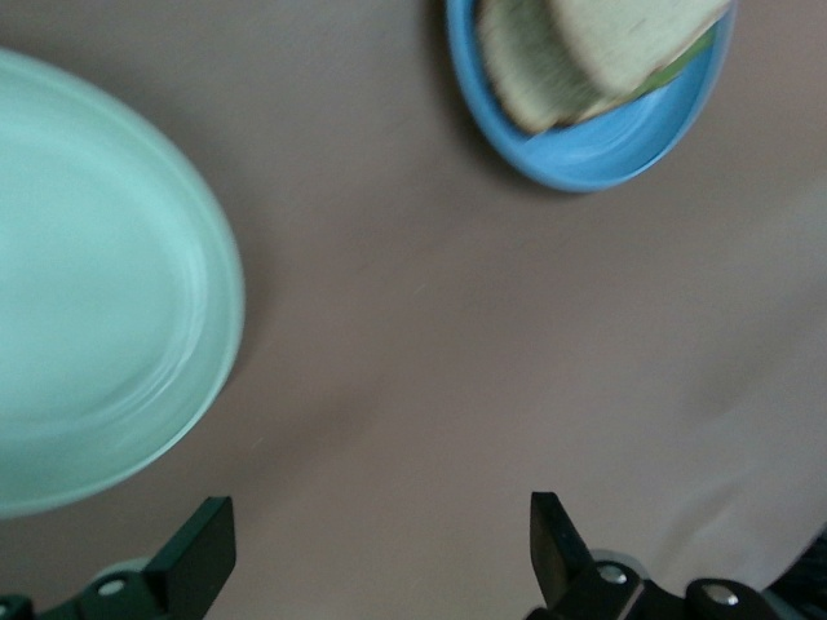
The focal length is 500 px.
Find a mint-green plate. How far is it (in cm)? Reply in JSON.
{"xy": [91, 286], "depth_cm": 23.4}
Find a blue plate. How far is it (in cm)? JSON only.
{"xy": [620, 147], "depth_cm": 33.0}
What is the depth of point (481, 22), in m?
0.270
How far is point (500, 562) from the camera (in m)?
0.414
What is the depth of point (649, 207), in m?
0.371
